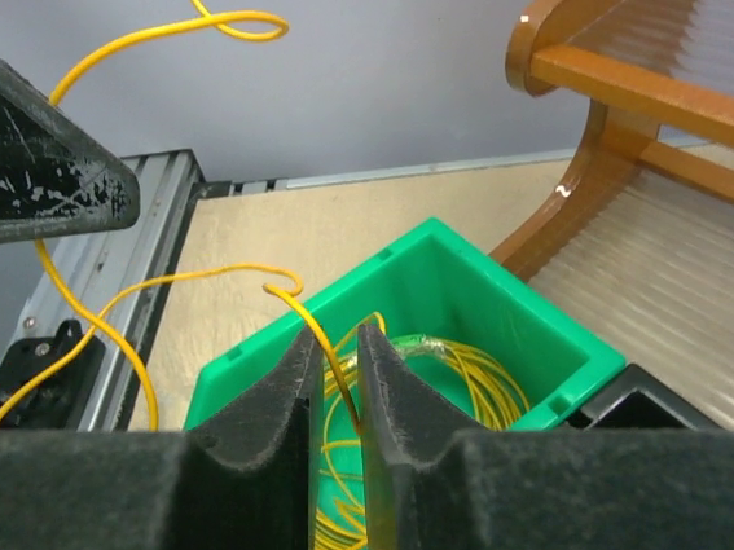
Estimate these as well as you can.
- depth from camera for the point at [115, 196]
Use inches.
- 4.6 inches
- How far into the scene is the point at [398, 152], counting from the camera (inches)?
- 19.0 inches
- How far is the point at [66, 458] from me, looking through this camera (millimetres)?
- 33 millimetres
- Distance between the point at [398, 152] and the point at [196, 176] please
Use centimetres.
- 18.3 centimetres
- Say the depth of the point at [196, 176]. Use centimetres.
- 50.4 centimetres
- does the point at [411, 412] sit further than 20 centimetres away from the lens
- no
